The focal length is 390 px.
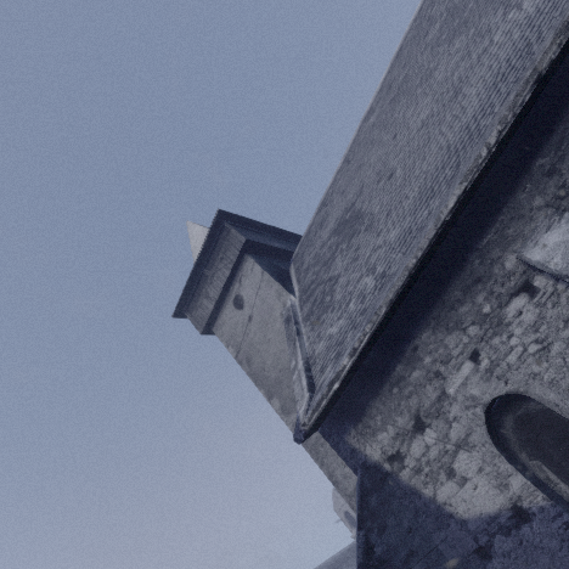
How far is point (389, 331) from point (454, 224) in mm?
1859

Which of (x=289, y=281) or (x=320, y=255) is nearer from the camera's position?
(x=320, y=255)

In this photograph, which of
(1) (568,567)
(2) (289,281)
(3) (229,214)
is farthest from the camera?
(3) (229,214)

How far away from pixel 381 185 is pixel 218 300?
6928 mm

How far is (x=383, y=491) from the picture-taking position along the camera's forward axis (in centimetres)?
586

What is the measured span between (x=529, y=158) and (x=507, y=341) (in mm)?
2373

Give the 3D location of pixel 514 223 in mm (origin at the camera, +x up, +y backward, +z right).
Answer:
(783, -5298, 3009)

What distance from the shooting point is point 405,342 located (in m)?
6.11

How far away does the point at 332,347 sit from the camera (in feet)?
24.5

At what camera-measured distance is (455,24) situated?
8.39 m

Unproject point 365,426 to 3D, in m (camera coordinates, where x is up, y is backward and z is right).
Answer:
(-2.37, -6.41, 1.34)

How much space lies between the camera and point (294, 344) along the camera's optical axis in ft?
29.6

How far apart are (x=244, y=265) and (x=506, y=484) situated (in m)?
9.31

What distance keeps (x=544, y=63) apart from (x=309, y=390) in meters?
5.76

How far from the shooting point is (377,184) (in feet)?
28.9

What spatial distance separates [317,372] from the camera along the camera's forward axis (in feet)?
25.0

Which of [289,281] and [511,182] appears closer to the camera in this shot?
[511,182]

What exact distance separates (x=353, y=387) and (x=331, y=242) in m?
4.55

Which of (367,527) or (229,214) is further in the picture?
(229,214)

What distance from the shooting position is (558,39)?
15.5ft

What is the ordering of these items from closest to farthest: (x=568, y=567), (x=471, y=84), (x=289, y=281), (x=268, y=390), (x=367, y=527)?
1. (x=568, y=567)
2. (x=367, y=527)
3. (x=471, y=84)
4. (x=268, y=390)
5. (x=289, y=281)

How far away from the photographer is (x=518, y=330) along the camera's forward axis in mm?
5122

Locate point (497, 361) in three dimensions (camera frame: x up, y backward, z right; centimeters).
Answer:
(-104, -523, 281)
